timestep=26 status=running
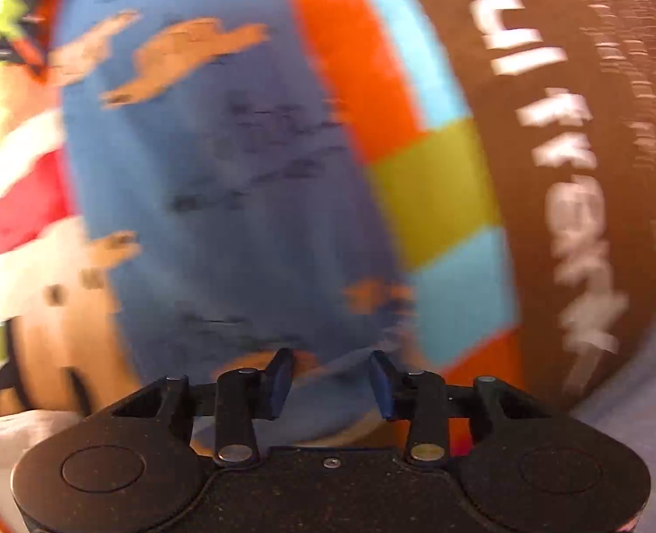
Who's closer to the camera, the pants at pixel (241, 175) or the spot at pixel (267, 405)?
The spot at pixel (267, 405) is nearer.

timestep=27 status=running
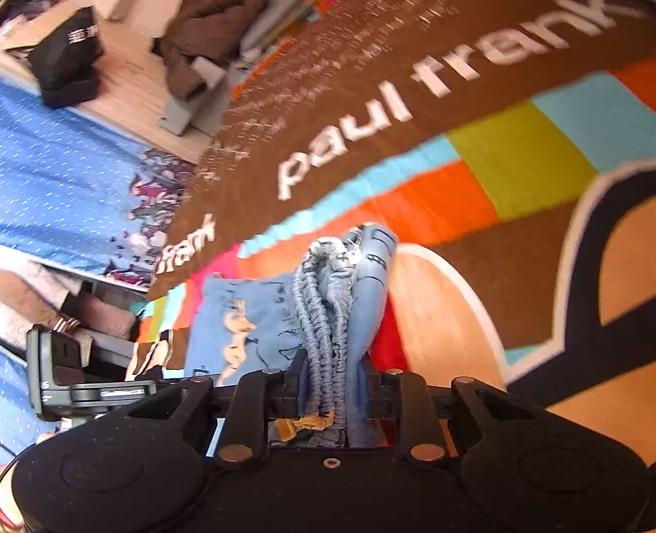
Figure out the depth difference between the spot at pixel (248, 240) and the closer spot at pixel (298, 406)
Around 28.9 centimetres, I think.

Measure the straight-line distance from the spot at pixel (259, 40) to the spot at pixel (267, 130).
About 84.7 centimetres apart.

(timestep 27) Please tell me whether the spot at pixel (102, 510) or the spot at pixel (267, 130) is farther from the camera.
The spot at pixel (267, 130) is more distant.

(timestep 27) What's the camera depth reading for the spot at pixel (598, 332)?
10.3 centimetres or so.

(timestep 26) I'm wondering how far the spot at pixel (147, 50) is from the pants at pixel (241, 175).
Around 11.2 centimetres, point to point.

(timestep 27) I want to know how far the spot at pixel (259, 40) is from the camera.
104.6 centimetres, roughly.

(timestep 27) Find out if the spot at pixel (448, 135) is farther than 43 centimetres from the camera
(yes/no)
No.

